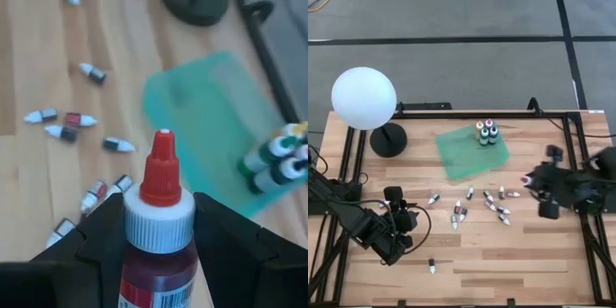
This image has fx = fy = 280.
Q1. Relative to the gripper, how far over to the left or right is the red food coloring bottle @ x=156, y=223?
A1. Left 0.1 inches

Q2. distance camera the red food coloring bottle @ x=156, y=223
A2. Around 3.6 inches

